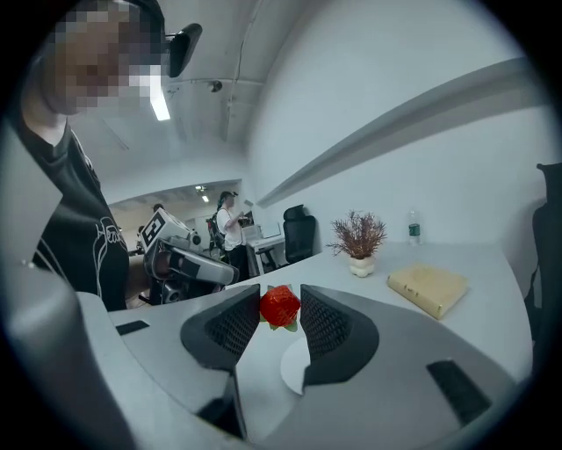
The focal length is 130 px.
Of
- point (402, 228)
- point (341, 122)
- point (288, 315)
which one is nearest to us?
point (288, 315)

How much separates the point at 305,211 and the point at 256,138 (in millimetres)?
1595

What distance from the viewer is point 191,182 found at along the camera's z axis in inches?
94.59

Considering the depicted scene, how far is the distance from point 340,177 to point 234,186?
312.0 cm

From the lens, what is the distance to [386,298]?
30.9 centimetres

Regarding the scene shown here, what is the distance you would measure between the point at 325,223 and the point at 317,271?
2.319 ft

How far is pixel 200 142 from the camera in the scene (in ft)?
8.11

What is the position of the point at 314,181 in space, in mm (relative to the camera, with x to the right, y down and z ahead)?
(347, -415, 1297)

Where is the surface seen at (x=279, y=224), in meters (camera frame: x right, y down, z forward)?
(-0.017, 0.039, 2.248)

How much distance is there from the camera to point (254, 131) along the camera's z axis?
2135 millimetres

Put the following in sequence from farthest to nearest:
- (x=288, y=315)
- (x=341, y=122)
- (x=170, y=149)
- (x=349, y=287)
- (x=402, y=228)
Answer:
(x=170, y=149), (x=341, y=122), (x=402, y=228), (x=349, y=287), (x=288, y=315)

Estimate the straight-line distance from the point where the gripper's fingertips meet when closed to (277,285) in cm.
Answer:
53.9

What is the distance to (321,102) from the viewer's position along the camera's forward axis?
0.79 metres

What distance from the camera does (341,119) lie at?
705mm

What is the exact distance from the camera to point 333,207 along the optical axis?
114.3 cm

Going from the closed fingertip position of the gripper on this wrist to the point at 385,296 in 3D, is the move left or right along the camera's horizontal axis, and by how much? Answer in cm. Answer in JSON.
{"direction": "right", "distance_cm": 33.2}

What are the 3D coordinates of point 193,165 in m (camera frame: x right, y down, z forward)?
(-1.856, -1.208, 2.419)

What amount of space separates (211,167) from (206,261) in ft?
10.02

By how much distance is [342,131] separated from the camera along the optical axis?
0.73m

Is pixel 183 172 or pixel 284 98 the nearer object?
pixel 284 98

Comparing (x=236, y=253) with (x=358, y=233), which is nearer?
(x=358, y=233)

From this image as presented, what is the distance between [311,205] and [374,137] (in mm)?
871

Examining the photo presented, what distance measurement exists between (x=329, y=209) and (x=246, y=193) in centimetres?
215.1

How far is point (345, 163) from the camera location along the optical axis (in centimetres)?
93.4

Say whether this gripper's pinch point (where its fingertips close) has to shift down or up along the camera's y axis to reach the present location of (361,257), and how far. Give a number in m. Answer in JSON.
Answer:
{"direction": "down", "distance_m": 0.085}

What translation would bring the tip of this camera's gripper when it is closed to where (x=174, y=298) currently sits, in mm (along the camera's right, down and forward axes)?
(-167, 72, 59)

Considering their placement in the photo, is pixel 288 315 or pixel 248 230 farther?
pixel 248 230
